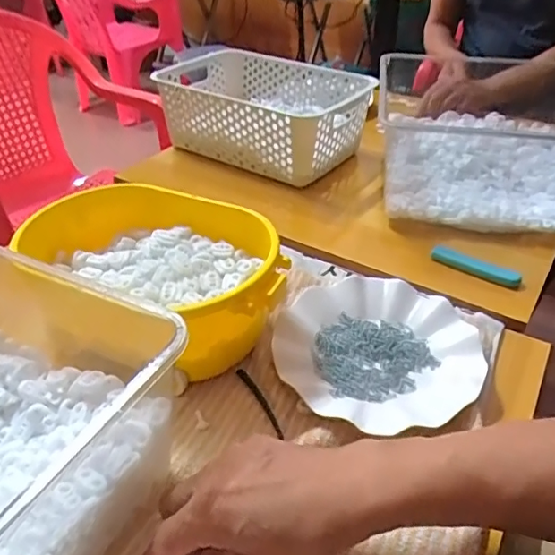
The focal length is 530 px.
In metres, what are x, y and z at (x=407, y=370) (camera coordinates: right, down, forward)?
(0.117, 0.083, 0.473)

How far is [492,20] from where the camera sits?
1338mm

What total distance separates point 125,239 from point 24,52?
76.1 centimetres

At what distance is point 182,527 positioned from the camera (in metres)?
0.300

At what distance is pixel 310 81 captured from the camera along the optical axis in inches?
33.75

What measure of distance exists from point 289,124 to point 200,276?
0.989ft

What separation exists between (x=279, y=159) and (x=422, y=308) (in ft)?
1.071

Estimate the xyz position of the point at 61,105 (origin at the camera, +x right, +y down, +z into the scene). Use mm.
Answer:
(-992, -790, 2418)

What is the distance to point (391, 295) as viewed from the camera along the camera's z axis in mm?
540

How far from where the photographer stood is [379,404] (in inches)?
17.47

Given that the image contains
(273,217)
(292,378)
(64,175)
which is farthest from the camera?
(64,175)

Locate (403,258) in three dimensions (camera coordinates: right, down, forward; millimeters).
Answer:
(156, -24, 655)

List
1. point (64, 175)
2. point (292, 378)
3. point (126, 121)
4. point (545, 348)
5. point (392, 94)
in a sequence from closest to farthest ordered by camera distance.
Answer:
point (292, 378)
point (545, 348)
point (392, 94)
point (64, 175)
point (126, 121)

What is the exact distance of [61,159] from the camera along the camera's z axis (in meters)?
1.173

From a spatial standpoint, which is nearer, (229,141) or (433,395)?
(433,395)

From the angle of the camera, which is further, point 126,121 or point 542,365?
point 126,121

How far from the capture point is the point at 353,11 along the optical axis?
190.5 cm

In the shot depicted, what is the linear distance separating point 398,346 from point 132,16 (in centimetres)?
220.6

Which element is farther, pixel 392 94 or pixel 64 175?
pixel 64 175

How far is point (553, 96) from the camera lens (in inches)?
41.59

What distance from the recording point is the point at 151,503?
0.369 meters

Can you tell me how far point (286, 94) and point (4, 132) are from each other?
0.638m

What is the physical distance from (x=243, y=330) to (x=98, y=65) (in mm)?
2161
